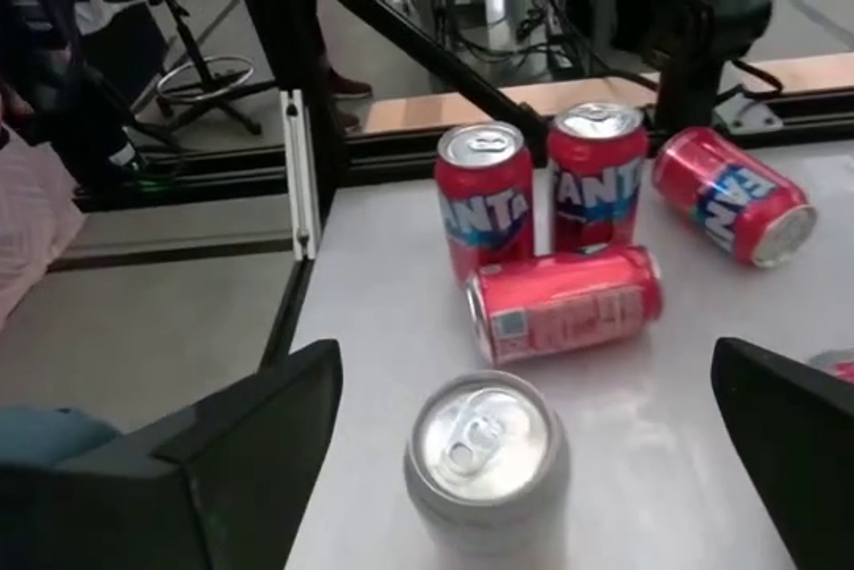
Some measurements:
Tap the red can at (744,203) on its right side, camera view. Does the red can at (744,203) end up farther or closer, relative to the silver can at (487,456)? Answer in JSON.
Answer: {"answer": "closer"}
If someone wrongly assumed the red can at (744,203) and the silver can at (487,456) were equally far from the camera, would they underestimate or overestimate how big the silver can at (487,456) is compared with the red can at (744,203)? Answer in JSON.
Answer: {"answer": "overestimate"}
From the viewpoint of someone looking back toward the camera, is the red can at (744,203) right of the silver can at (487,456)? Answer in JSON.
Answer: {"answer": "no"}
If the camera may only move in a straight line, which of the red can at (744,203) or the silver can at (487,456) is the longer trip to bump? Answer in JSON.
Answer: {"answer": "the red can"}
